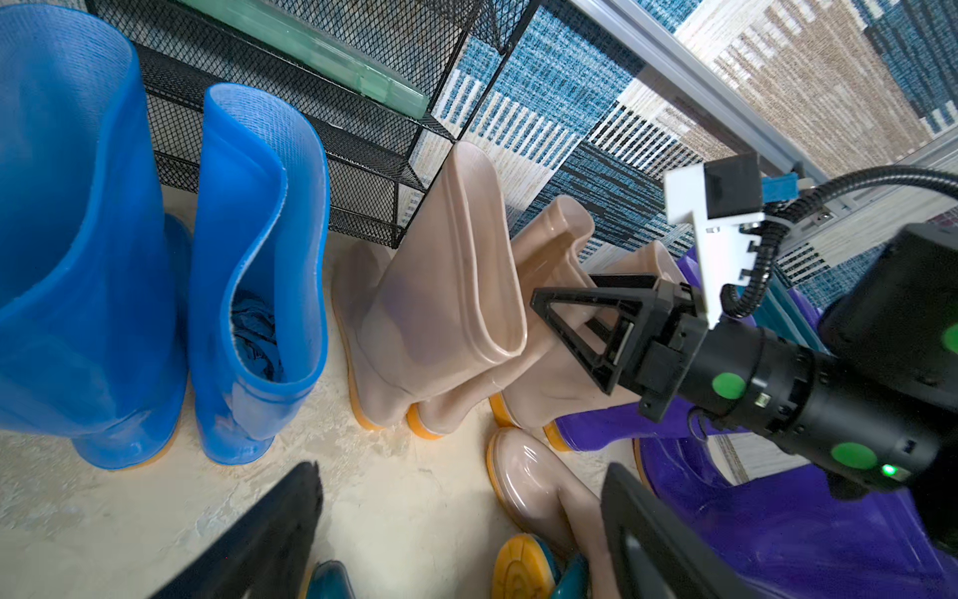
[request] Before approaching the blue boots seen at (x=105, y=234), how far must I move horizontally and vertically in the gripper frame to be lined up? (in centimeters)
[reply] It's 13.6 cm to the left and 4.9 cm up.
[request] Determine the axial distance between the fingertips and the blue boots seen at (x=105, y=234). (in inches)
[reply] Around 2.4 in forward.
